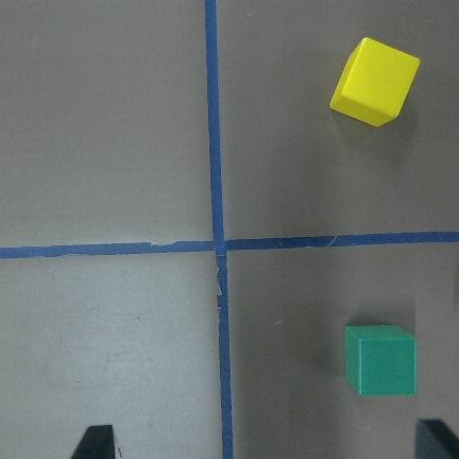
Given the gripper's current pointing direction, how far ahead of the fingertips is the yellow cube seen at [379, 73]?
About 0.246 m along the axis.
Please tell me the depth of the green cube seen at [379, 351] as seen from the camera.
Close to 0.411 m.
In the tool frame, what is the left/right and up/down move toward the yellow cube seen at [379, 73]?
0.111 m right and 0.177 m up should do it.
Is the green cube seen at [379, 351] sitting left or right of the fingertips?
Right, judging by the image.
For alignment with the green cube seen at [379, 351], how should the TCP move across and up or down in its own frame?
In the tool frame, pointing the fingers straight at the green cube seen at [379, 351] calls for a shift of 0.119 m right and 0.048 m down.
